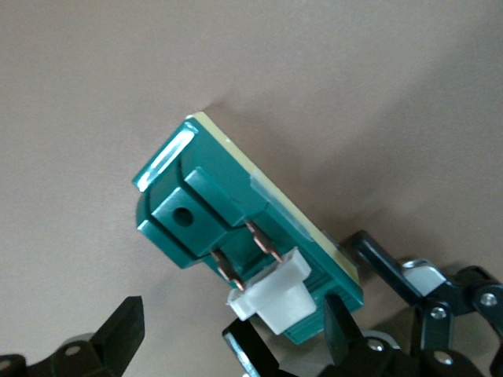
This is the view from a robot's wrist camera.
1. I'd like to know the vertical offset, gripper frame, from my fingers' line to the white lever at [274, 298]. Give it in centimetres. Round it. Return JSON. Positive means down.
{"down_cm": -2}
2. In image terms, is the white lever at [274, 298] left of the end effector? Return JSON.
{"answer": false}
